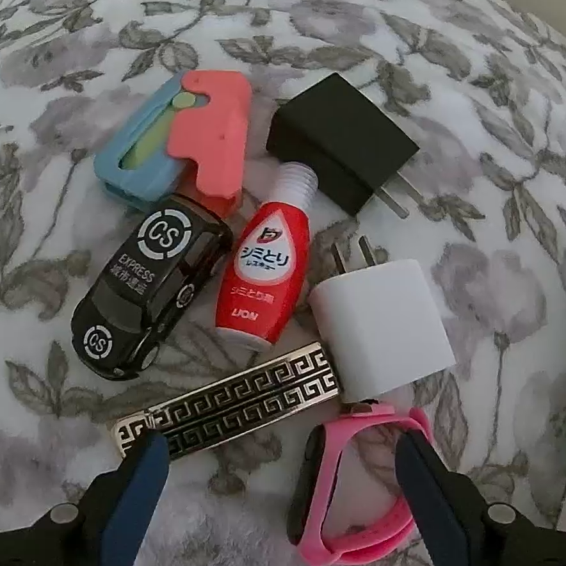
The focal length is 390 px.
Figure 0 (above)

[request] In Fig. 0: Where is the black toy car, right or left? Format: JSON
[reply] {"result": "left"}
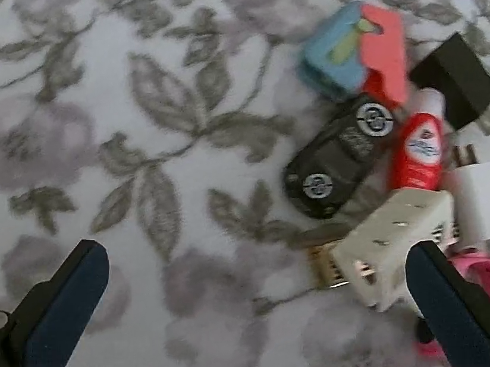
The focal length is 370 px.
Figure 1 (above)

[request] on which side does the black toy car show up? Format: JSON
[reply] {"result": "right"}
